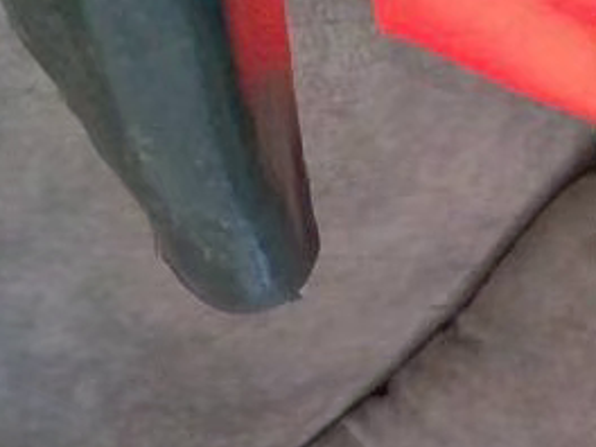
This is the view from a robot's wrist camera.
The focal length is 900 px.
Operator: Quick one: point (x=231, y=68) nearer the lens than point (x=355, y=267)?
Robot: yes
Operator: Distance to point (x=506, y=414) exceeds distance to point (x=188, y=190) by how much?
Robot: roughly 33.2 cm
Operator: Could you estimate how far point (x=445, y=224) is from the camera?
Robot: roughly 41.9 cm
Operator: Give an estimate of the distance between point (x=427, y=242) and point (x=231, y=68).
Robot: roughly 36.7 cm
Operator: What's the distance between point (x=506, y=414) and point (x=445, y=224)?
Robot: roughly 9.4 cm
